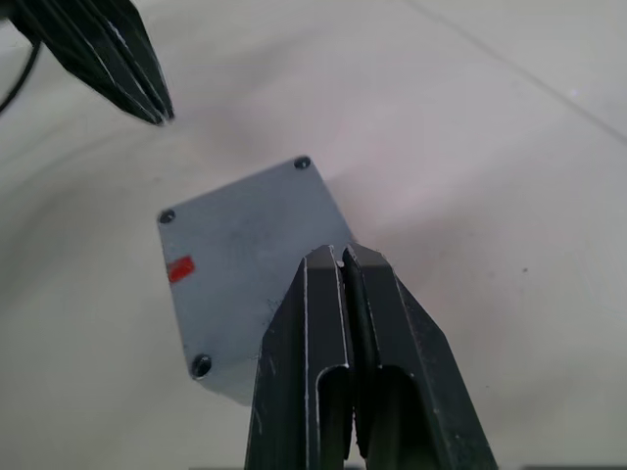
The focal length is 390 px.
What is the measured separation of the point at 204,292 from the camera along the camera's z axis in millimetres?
132

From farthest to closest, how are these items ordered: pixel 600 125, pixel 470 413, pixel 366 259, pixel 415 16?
pixel 415 16
pixel 600 125
pixel 366 259
pixel 470 413

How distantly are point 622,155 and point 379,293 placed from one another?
21.4cm

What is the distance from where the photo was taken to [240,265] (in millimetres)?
134

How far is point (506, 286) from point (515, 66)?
0.169 metres

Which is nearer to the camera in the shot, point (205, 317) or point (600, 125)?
point (205, 317)

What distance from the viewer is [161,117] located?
0.134m

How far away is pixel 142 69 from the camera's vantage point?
132 millimetres

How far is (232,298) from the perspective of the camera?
128mm

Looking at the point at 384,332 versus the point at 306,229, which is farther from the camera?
the point at 306,229

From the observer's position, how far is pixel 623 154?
0.675ft

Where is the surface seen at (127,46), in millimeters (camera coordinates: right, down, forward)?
(-65, -65, 131)

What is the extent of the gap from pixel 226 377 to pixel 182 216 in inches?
2.48

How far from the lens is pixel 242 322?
0.123 m

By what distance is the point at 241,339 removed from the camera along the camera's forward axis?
0.120 metres

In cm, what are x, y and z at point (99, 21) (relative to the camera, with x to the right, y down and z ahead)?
(-7.1, -7.1, 12.5)

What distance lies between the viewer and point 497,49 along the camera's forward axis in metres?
0.270

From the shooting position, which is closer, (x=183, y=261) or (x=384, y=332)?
(x=384, y=332)

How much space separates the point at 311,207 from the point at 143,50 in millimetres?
82

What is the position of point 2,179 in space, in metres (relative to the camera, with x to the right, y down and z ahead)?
(-0.219, -0.037, 0.265)

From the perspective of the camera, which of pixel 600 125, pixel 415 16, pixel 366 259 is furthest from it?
pixel 415 16

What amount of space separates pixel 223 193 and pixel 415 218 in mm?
103

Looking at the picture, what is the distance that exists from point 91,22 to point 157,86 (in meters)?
0.028
